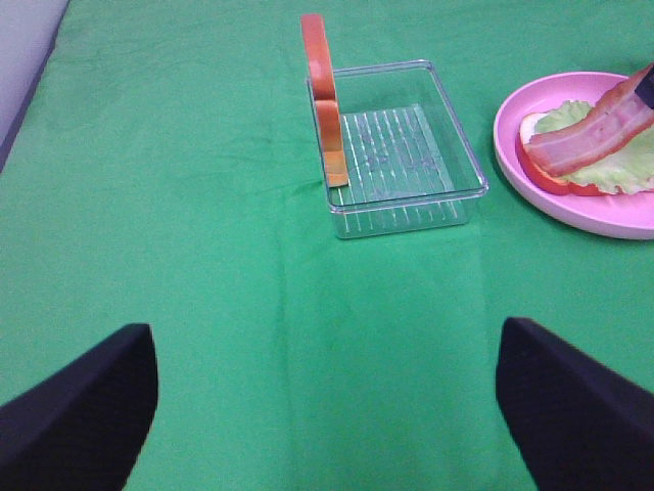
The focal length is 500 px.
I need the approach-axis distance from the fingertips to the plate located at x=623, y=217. 0.308 meters more.
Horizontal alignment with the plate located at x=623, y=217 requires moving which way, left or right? I'm going with right.
